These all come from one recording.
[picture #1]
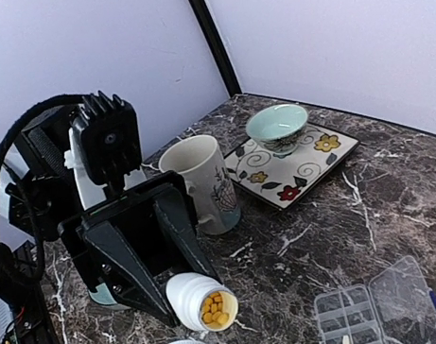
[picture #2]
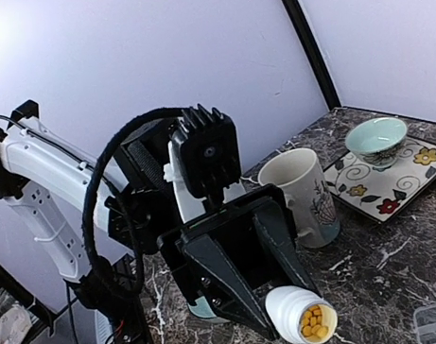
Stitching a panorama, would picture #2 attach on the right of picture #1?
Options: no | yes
no
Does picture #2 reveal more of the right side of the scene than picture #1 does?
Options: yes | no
no
